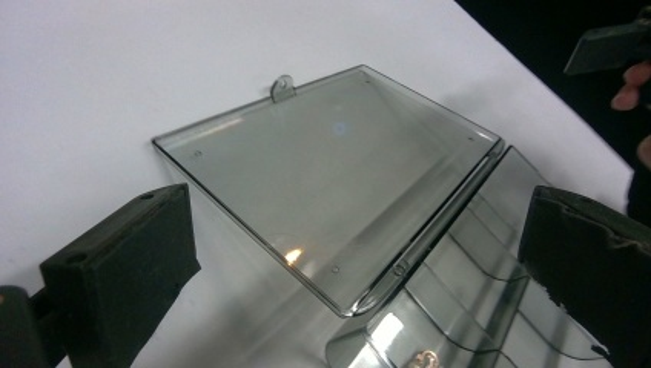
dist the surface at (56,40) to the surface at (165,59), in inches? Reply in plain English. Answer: Measured point to point, the surface at (56,40) and the surface at (165,59) are 2.0 inches apart.
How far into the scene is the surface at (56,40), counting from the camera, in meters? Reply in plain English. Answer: Measured from the camera, the surface at (56,40) is 0.170 meters away.
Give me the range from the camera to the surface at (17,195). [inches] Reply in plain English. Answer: Looking through the camera, the surface at (17,195) is about 5.1 inches away.
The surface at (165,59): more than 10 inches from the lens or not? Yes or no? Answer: no
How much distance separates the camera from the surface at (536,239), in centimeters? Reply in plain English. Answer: The surface at (536,239) sits 7.4 centimeters from the camera.
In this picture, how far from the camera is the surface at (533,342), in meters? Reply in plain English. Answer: In camera coordinates, the surface at (533,342) has a depth of 0.203 meters.
